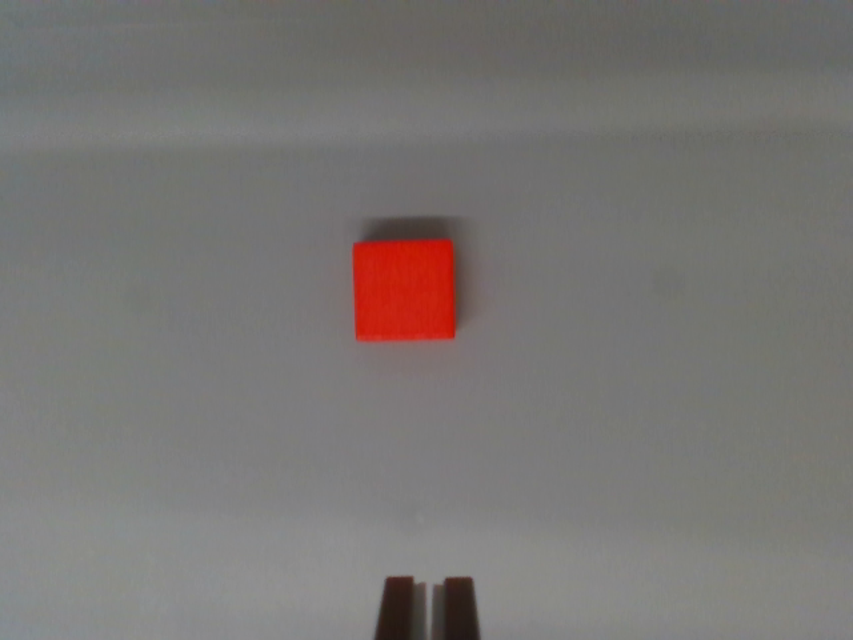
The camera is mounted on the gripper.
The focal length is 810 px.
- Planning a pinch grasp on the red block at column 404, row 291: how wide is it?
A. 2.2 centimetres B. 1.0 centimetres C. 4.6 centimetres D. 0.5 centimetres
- C
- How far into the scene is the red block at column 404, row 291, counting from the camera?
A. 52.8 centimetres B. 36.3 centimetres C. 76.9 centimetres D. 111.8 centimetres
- B
